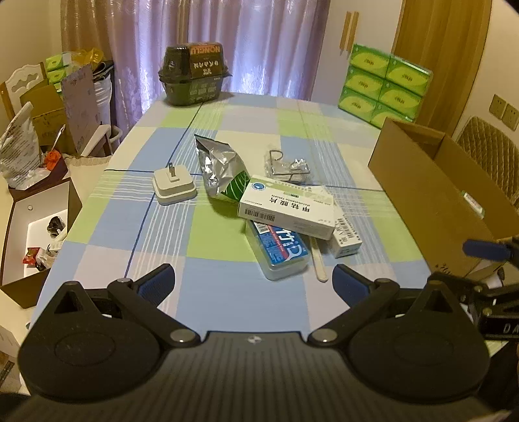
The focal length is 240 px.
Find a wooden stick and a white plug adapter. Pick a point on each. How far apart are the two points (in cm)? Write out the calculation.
Wooden stick: pixel (318, 259), depth ≈ 30.8 cm
White plug adapter: pixel (173, 186), depth ≈ 34.6 cm
Offset in the image plane ≈ 22.8 cm
Depth offset = 34.6 - 30.8 = 3.8 cm
Straight-line distance = √(offset in the image plane² + depth offset²) = √(22.8² + 3.8²) = 23.1 cm
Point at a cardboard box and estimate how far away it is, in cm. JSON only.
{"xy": [431, 194], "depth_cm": 31.3}
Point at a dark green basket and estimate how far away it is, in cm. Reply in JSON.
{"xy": [192, 79], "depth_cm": 55.3}
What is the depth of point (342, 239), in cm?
30.8
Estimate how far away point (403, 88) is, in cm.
56.6
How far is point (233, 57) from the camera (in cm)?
135.3
